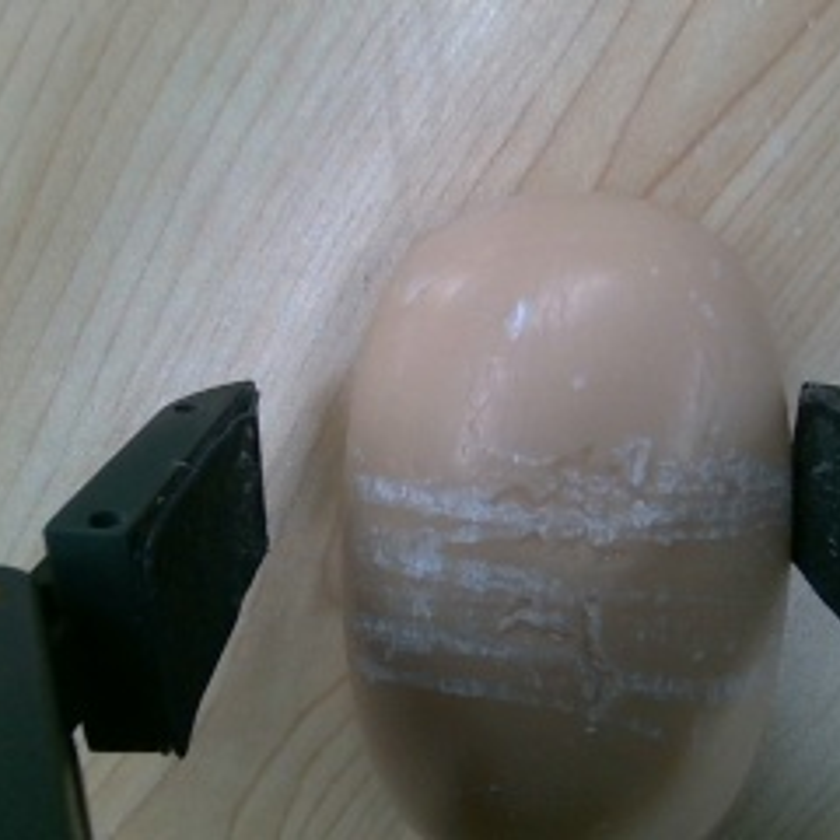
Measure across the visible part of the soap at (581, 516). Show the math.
True size ≈ 5.0 cm
Edges: (344, 516), (789, 516)
Apparent size = 789 − 344 = 445 px
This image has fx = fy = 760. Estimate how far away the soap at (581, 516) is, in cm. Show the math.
Distance from the camera = focal length × true size / apparent size = 760 × 5.0 / 445 = 8.5 cm
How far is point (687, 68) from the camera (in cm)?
10.9
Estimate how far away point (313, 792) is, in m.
0.130
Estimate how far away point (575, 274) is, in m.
0.081
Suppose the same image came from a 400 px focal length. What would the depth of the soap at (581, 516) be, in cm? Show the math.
Distance from the camera = focal length × true size / apparent size = 400 × 5.0 / 445 = 4.5 cm
